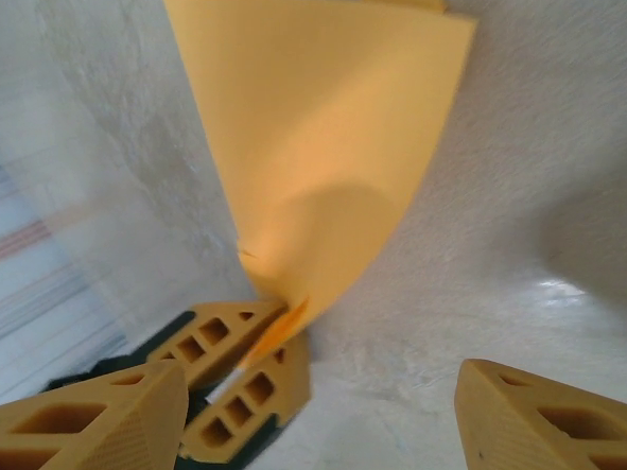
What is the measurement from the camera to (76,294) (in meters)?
0.677

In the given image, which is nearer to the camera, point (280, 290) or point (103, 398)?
point (103, 398)

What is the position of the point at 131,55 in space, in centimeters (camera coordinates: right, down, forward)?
(-7.7, -7.5, 17.4)

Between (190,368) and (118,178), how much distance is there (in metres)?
0.157

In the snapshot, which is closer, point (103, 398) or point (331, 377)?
point (103, 398)

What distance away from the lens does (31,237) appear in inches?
25.93

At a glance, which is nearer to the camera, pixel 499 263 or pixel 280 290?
pixel 499 263

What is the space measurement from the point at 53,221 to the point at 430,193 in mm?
598

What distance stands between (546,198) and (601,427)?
0.042 meters

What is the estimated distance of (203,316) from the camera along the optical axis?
17.8 cm

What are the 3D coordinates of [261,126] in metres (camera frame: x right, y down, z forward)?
(-0.016, -0.034, 0.130)

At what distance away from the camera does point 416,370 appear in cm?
15.0

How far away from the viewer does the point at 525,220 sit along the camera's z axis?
90 millimetres

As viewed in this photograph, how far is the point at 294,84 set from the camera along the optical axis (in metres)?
0.112

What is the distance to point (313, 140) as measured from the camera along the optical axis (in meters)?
0.118

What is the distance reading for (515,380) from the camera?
0.081 m

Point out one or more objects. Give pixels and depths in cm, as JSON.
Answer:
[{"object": "paper", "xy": [321, 124], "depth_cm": 11.3}]

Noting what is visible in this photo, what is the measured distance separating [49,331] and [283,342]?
634mm
